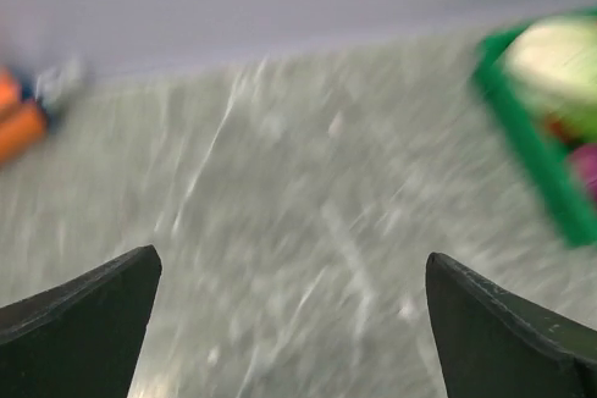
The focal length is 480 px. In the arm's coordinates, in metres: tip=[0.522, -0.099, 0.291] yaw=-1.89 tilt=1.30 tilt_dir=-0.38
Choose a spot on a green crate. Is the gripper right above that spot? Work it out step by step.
Green crate: at (580, 222)
Going straight down, the gripper lands at: (243, 354)
Gap right in the image ≈ 0.310 m
Gap up in the image ≈ 0.123 m
Image right, in the arm's axes = (cos(yaw), sin(yaw)) = (cos(-1.89), sin(-1.89)) = (-0.314, -0.949)
Image up, in the arm's axes = (-sin(yaw), cos(yaw)) = (0.949, -0.314)
Move = gap right × image right + gap up × image up = 0.310 × (-0.314, -0.949) + 0.123 × (0.949, -0.314) = (0.019, -0.333) m
Goal = tip + move = (0.522, -0.099) + (0.019, -0.333) = (0.541, -0.432) m
Length of the move = √(0.019² + (-0.333)²) = 0.334 m
Lined up (within 0.02 m)? 0.334 ≥ 0.02, so no
